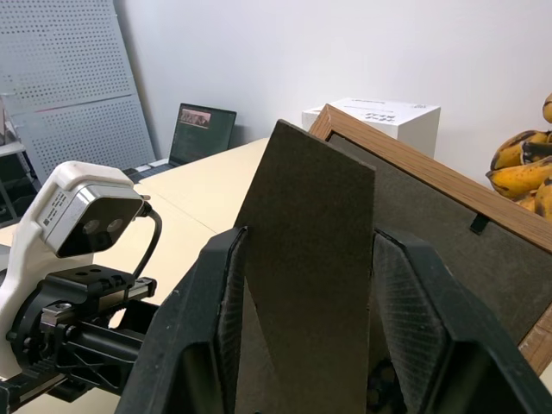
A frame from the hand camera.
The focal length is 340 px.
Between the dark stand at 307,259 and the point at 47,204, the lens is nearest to the dark stand at 307,259.
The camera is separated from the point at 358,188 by 9.1 centimeters.
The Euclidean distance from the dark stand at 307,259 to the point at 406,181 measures 6.1 centimeters.
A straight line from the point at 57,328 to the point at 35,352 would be 2.6 centimeters long.
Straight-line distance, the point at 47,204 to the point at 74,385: 9.6 centimeters.
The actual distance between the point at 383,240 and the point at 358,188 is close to 1.5 centimeters.
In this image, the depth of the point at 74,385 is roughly 17.7 centimeters.
